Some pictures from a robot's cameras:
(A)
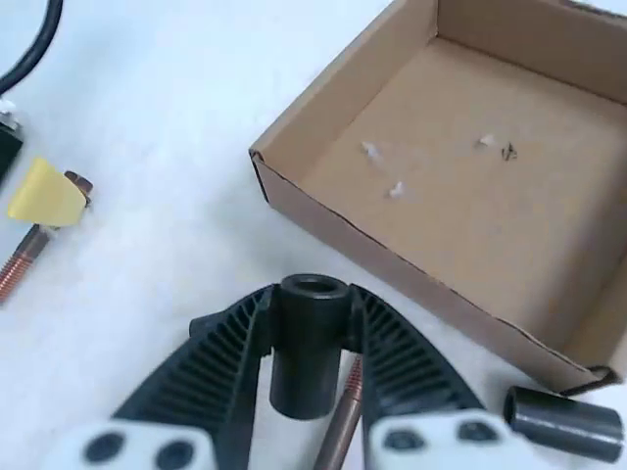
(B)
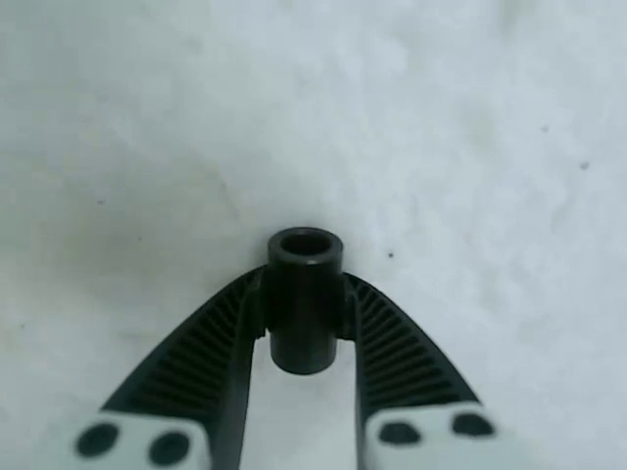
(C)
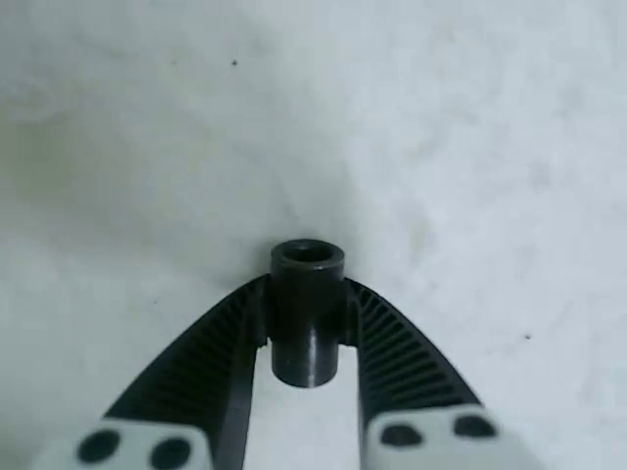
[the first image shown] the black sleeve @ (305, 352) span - 40 millimetres
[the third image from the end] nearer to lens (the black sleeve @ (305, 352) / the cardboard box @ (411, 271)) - The black sleeve
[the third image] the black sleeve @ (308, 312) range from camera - 118 millimetres
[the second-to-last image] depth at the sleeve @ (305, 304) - 114 millimetres
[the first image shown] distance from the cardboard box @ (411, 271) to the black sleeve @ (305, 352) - 61 millimetres
